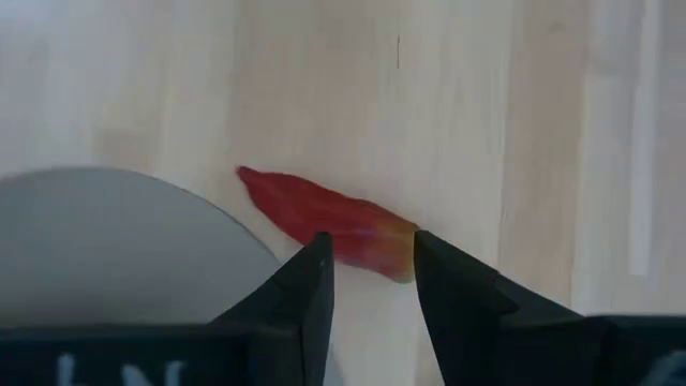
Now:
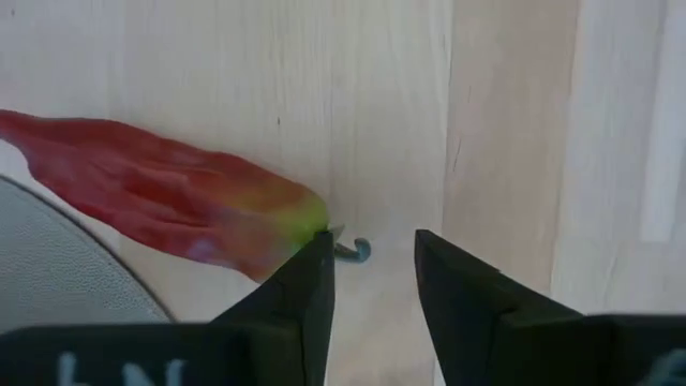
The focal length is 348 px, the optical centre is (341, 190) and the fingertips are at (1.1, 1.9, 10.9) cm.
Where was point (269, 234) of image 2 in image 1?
[395, 250]
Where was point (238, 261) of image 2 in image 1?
[379, 266]
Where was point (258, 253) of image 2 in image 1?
[390, 261]
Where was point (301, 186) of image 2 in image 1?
[409, 222]
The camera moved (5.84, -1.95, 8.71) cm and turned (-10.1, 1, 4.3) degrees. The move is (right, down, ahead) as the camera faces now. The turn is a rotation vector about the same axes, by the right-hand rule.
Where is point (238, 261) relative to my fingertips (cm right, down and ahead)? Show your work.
Match in image 1: (379, 266)
Lens distortion: small
Corrected for the turn = (379, 266) rotated by (10.1, -1, -4.3) degrees = (375, 201)
Shift in x = 375 − 238 = 137 px
Pixels from centre = 375 − 341 = 34 px
Depth = (focal length × move right − pixels from centre × move ahead) ÷ shift = (348 × 5.84 − 34 × 8.71) ÷ 137 = (2032.32 − 296.14) ÷ 137 = 1736.18 ÷ 137 = 12.7 cm
Right of the camera = (x − centre x) × depth ÷ focal length = (238 − 341) × 12.7 ÷ 348 = -3.8 cm
Down from the camera = (y − centre y) × depth ÷ focal length = (261 − 190) × 12.7 ÷ 348 = 2.6 cm
From the fingertips = (right, down, depth) − fingertips = (-3.8, 2.6, 12.7) − (1.1, 1.9, 10.9) = (-4.9, 0.7, 1.8) cm
Between the fingers? maybe
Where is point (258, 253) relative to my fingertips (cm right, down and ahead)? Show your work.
Match in image 1: (390, 261)
Lens distortion: small
Corrected for the turn = (390, 261) rotated by (10.1, -1, -4.3) degrees = (386, 195)
Shift in x = 386 − 258 = 128 px
Pixels from centre = 386 − 341 = 45 px
Depth = (focal length × move right − pixels from centre × move ahead) ÷ shift = (348 × 5.84 − 45 × 8.71) ÷ 128 = (2032.32 − 391.95) ÷ 128 = 1640.37 ÷ 128 = 12.8 cm
Right of the camera = (x − centre x) × depth ÷ focal length = (258 − 341) × 12.8 ÷ 348 = -3.1 cm
Down from the camera = (y − centre y) × depth ÷ focal length = (253 − 190) × 12.8 ÷ 348 = 2.3 cm
From the fingertips = (right, down, depth) − fingertips = (-3.1, 2.3, 12.8) − (1.1, 1.9, 10.9) = (-4.2, 0.4, 1.9) cm
Between the fingers? no
